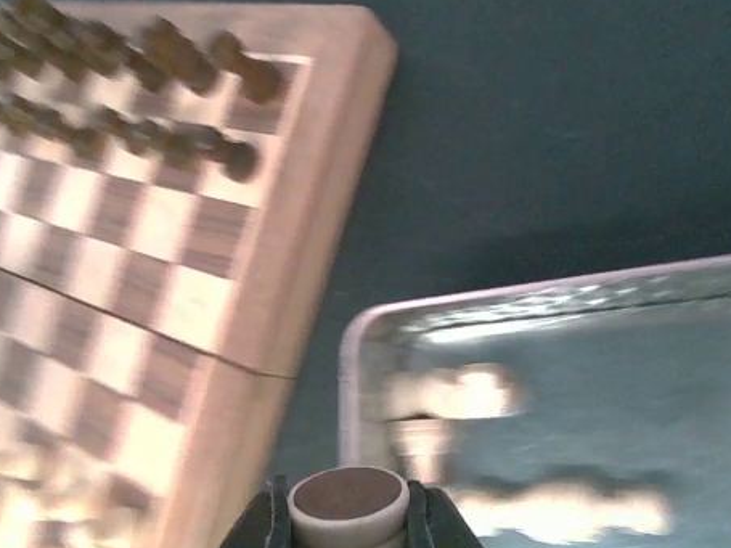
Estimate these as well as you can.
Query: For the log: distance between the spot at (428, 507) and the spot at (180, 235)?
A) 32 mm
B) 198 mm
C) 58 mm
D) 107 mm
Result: B)
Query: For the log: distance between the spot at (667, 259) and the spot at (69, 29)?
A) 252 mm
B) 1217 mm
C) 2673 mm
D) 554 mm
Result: A)
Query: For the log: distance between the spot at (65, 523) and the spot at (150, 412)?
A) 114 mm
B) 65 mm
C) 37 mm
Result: B)
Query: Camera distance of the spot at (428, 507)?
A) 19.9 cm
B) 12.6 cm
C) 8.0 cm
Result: C)
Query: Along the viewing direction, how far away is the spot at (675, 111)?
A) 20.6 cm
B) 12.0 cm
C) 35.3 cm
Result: A)
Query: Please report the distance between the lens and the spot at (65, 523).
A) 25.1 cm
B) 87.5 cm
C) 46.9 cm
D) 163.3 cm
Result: A)
